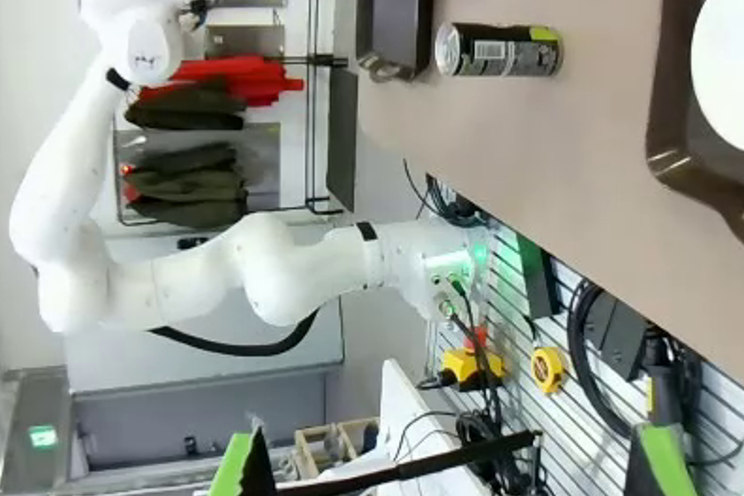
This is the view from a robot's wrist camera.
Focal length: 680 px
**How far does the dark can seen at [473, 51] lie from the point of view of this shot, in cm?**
60.7

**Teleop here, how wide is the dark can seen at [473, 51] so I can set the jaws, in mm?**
47

